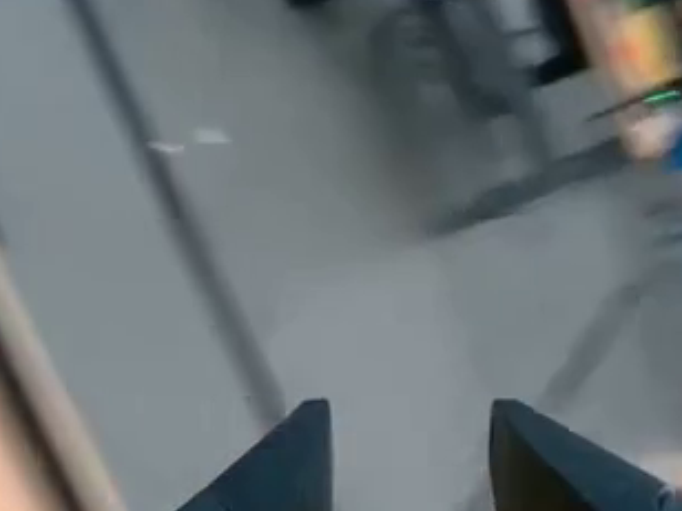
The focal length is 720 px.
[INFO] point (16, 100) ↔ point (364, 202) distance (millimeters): 1241
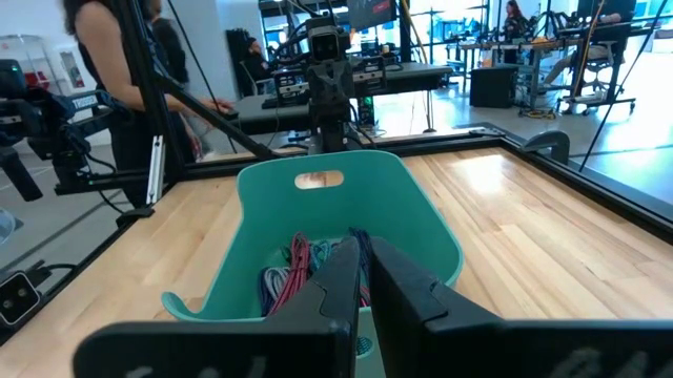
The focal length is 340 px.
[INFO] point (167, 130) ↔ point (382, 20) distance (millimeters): 741
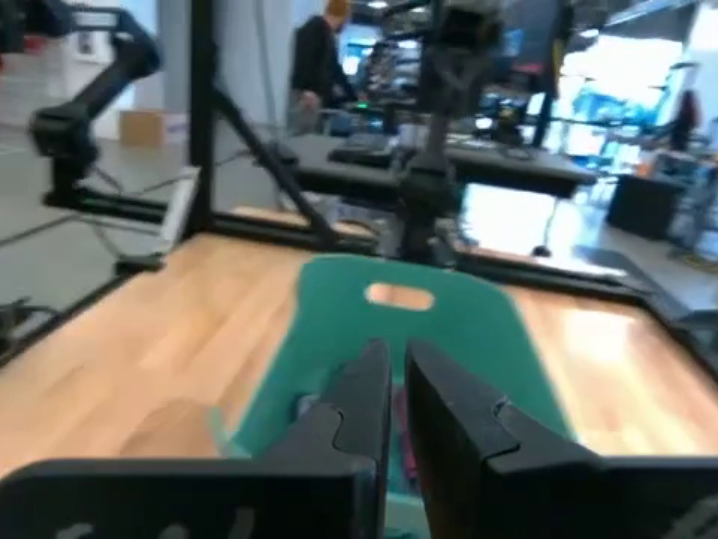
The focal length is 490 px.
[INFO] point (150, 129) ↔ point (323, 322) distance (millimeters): 4749
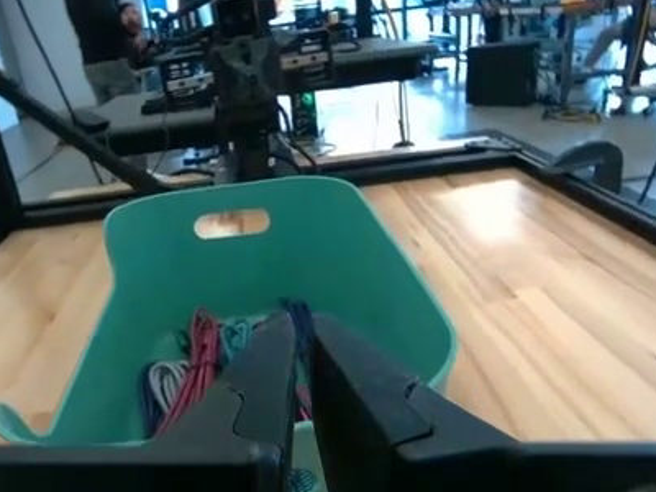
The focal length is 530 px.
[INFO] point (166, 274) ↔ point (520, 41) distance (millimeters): 4649
